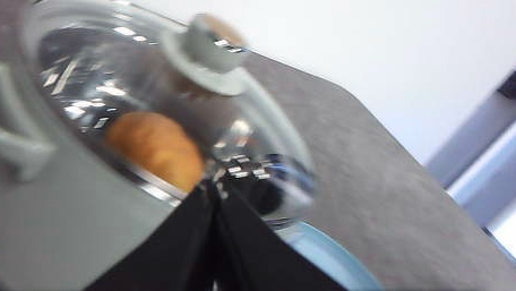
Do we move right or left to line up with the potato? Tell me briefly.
Confirmed: left.
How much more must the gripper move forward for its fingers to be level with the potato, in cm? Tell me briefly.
Roughly 21.6 cm ahead of the tips.
